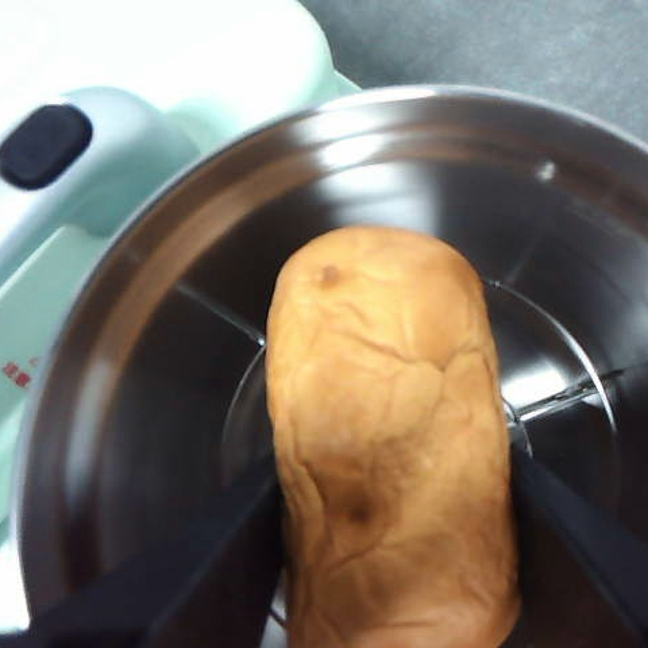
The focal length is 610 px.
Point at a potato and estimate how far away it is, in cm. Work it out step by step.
Pixel: (388, 407)
Edge pixels: (274, 447), (507, 431)
Apparent size = √((507 − 274)² + (447 − 431)²) = 234 px
Actual size ≈ 4.0 cm
Distance = focal length × actual size / apparent size = 610 × 4.0 / 234 = 10.4 cm
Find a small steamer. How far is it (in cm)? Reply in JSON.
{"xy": [101, 336], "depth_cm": 12.3}
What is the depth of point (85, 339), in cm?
12.0
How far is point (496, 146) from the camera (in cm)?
13.4
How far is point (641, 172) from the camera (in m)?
0.125
